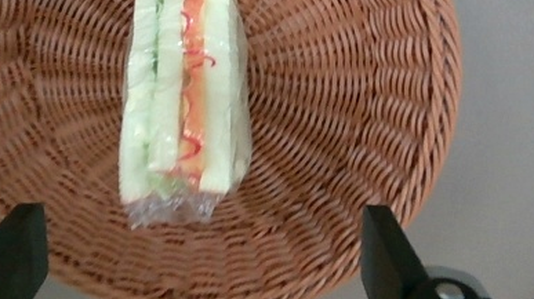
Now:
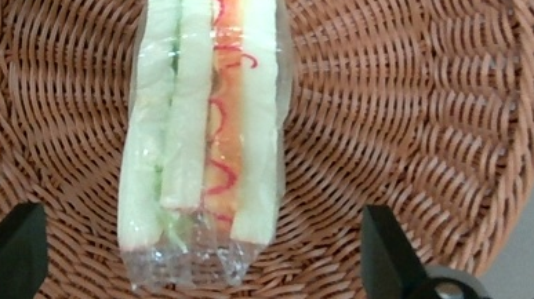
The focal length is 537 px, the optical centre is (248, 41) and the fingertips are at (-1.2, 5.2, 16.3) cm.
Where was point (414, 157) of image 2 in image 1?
[366, 124]
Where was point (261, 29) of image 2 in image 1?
[218, 36]
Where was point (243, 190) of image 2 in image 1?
[206, 155]
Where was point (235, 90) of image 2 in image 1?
[199, 84]
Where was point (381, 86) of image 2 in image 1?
[332, 68]
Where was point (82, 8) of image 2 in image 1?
[87, 26]
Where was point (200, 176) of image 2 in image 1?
[174, 147]
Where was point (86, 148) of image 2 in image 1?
[101, 137]
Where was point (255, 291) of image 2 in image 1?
[247, 241]
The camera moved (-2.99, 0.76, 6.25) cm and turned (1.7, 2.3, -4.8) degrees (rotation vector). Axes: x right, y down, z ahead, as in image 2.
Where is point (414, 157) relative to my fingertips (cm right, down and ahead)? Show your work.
Same point in image 1: (366, 124)
Lens distortion: small
Without the rotation = (366, 124) rotated by (-1.7, -2.3, 4.8) degrees = (336, 148)
Parallax in x = 336 - 414 = -78 px
Pixels from centre = 336 - 248 = 88 px
Depth = (focal length * move right - pixels from centre * move ahead) / parallax = (537 * (-2.99) - 88 * 6.25) / (-78) = (-1605.63 - 550) / (-78) = -2155.63 / (-78) = 27.6 cm
Right of the camera = (x - centre x) * depth / focal length = (414 - 248) * 27.6 / 537 = 8.5 cm
Down from the camera = (y - centre y) * depth / focal length = (157 - 41) * 27.6 / 537 = 6.0 cm
Offset = (right, down, depth) - fingertips = (8.5, 6.0, 27.6) - (-1.2, 5.2, 16.3) = (9.7, 0.8, 11.3) cm
Between the fingers? no
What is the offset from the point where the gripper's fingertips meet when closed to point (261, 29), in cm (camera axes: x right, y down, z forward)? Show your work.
Same point in image 1: (218, 36)
Lens distortion: small
Without the rotation = (218, 36) rotated by (-1.7, -2.3, 4.8) degrees = (196, 49)
Parallax in x = 196 - 261 = -65 px
Pixels from centre = 196 - 248 = -52 px
Depth = (focal length * move right - pixels from centre * move ahead) / parallax = (537 * (-2.99) - (-52) * 6.25) / (-65) = (-1605.63 - (-325)) / (-65) = -1280.63 / (-65) = 19.7 cm
Right of the camera = (x - centre x) * depth / focal length = (261 - 248) * 19.7 / 537 = 0.5 cm
Down from the camera = (y - centre y) * depth / focal length = (29 - 41) * 19.7 / 537 = -0.4 cm
Offset = (right, down, depth) - fingertips = (0.5, -0.4, 19.7) - (-1.2, 5.2, 16.3) = (1.7, -5.6, 3.4) cm
Between the fingers? no
